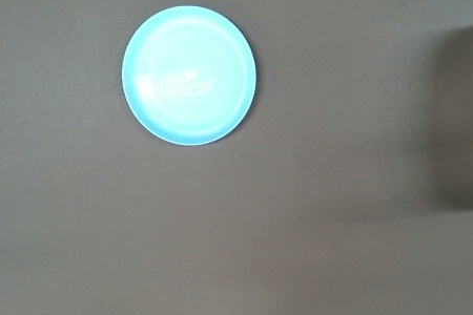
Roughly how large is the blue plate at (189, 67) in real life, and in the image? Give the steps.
Real size ≈ 18.4 cm
Opposite edges: (189, 6), (189, 144)
Size in the image = 144 - 6 = 138 px
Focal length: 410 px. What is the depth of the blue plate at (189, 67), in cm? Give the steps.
Distance from the camera = focal length · real size / size in the image = 410 · 18.4 / 138 = 54.7 cm
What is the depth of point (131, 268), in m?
0.636
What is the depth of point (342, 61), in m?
0.563
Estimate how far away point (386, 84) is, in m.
0.567
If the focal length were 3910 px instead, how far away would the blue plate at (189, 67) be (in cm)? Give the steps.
Distance from the camera = focal length · real size / size in the image = 3910 · 18.4 / 138 = 521.3 cm
